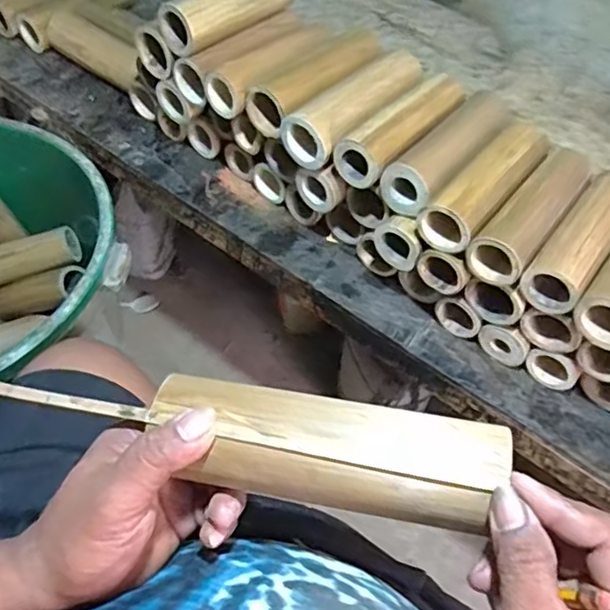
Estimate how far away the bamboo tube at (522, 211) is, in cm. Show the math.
Edges: (574, 152), (480, 280)
Real size ≈ 15.4 cm
Size in pixels = √((574 − 480)² + (280 − 152)²) = 159 px
Focal length ≈ 610 px
Depth = focal length × real size ÷ size in pixels = 610 × 15.4 ÷ 159 = 59.1 cm
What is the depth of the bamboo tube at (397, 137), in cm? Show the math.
Edges: (341, 178), (449, 76)
Real size ≈ 15.5 cm
Size in pixels = √((449 − 341)² + (178 − 76)²) = 149 px
Depth = focal length × real size ÷ size in pixels = 610 × 15.5 ÷ 149 = 63.5 cm
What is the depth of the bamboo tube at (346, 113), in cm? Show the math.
Edges: (290, 157), (407, 51)
Real size ≈ 16.9 cm
Size in pixels = √((407 − 290)² + (157 − 51)²) = 158 px
Depth = focal length × real size ÷ size in pixels = 610 × 16.9 ÷ 158 = 65.2 cm
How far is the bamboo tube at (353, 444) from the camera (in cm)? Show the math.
Edges: (153, 419), (509, 479)
Real size ≈ 17.5 cm
Size in pixels = √((509 − 153)² + (479 − 419)²) = 361 px
Depth = focal length × real size ÷ size in pixels = 610 × 17.5 ÷ 361 = 29.6 cm
